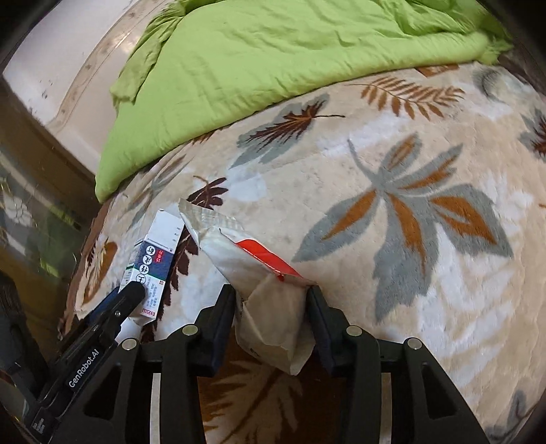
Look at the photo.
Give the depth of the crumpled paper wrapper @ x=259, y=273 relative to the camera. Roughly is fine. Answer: I'd say 10 centimeters.
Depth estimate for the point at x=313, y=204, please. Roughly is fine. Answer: That's 16 centimeters.
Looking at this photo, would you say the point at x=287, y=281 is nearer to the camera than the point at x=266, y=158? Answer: yes
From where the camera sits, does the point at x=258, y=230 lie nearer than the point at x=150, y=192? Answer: yes
